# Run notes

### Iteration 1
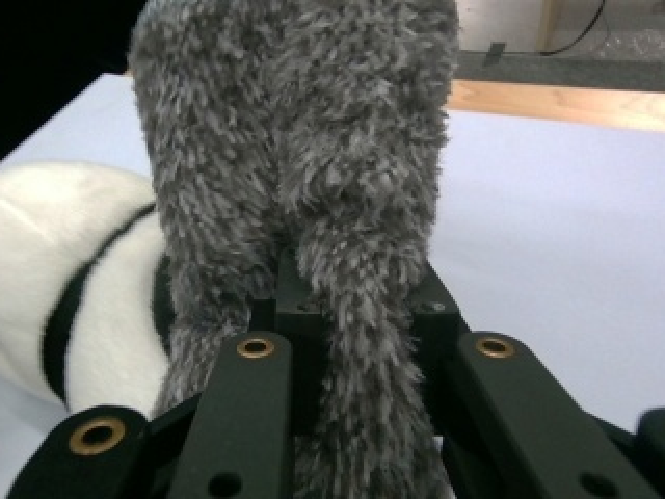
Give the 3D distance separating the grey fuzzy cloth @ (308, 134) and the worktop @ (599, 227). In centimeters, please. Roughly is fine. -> 25
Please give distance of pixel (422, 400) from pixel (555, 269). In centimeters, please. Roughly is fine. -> 22
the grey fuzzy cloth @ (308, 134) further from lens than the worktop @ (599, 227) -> nope

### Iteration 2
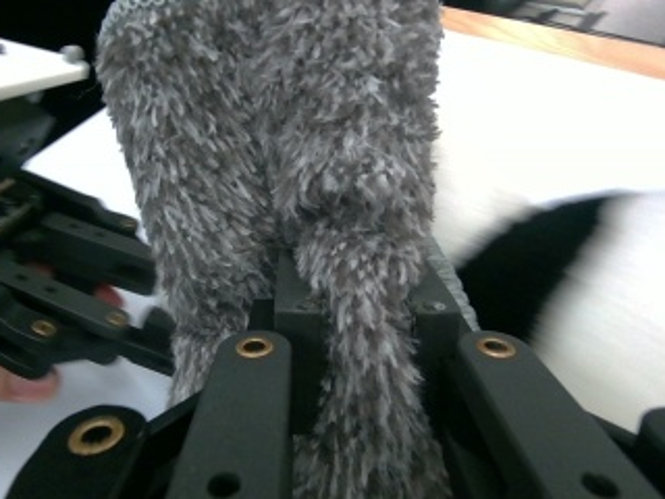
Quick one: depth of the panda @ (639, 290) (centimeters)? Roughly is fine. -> 22
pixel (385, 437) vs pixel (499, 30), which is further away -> pixel (499, 30)
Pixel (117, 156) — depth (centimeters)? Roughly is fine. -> 37

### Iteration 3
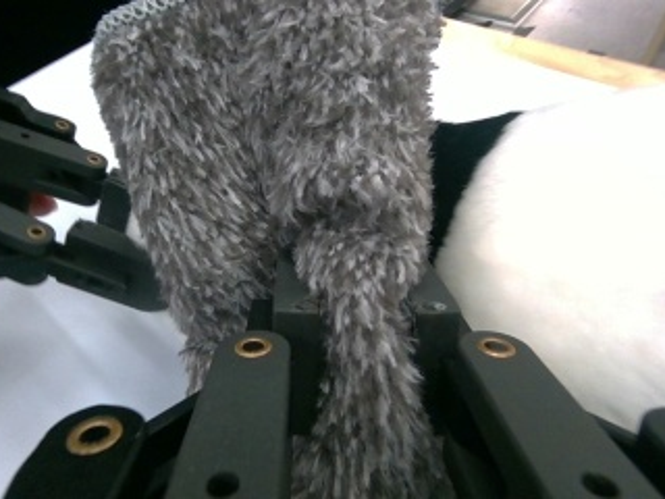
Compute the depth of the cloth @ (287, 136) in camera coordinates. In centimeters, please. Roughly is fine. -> 9
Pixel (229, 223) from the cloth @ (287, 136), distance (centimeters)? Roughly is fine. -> 2

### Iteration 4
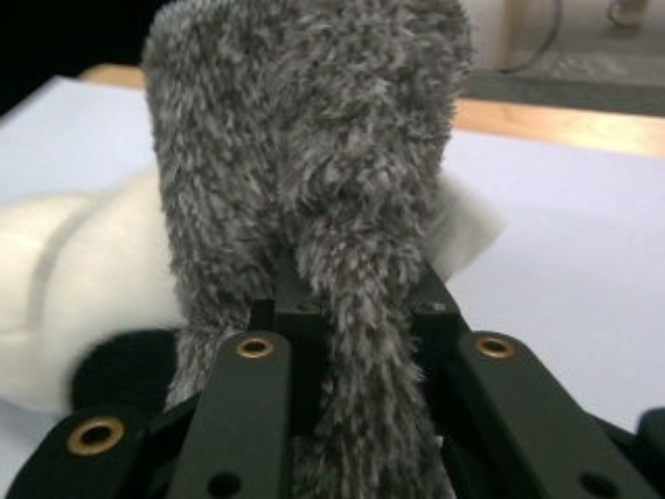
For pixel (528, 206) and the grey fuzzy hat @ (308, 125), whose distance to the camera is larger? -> pixel (528, 206)

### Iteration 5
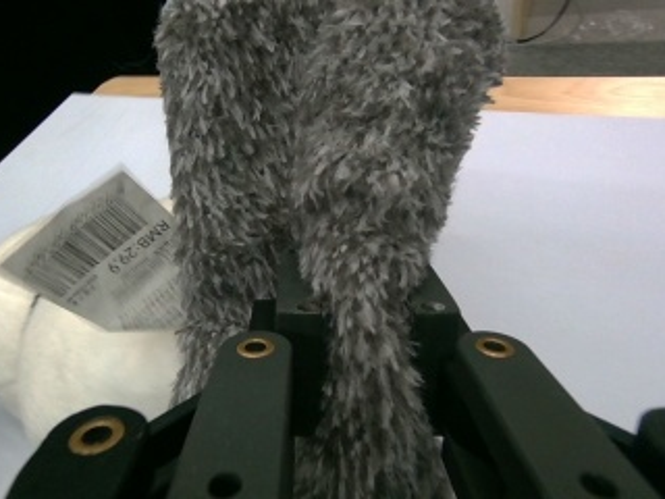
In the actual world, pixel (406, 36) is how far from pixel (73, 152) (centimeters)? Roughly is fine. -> 50
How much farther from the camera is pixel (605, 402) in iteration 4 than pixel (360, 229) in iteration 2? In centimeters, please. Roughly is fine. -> 14
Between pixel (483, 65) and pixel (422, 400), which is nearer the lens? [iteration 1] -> pixel (422, 400)
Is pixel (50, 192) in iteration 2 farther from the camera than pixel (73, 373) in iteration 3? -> nope
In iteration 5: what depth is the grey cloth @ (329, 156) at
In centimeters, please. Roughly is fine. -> 8
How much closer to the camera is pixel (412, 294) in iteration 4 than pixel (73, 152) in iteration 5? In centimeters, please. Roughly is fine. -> 40
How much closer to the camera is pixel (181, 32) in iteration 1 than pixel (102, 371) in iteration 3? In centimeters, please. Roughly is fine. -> 13
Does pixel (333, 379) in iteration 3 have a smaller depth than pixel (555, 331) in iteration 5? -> yep
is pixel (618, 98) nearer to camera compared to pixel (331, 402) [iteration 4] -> nope
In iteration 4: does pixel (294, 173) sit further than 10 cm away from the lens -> nope
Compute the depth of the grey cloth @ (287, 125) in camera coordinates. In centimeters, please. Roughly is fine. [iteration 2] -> 9
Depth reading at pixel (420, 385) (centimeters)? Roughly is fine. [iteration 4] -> 8
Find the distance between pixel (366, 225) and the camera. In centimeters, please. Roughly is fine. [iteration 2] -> 8
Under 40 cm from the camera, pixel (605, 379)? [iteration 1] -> yep
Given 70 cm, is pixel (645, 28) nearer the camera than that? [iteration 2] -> nope
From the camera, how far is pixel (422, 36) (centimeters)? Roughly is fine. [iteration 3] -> 9
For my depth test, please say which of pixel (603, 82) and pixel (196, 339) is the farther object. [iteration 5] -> pixel (603, 82)
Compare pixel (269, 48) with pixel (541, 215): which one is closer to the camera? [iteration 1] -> pixel (269, 48)
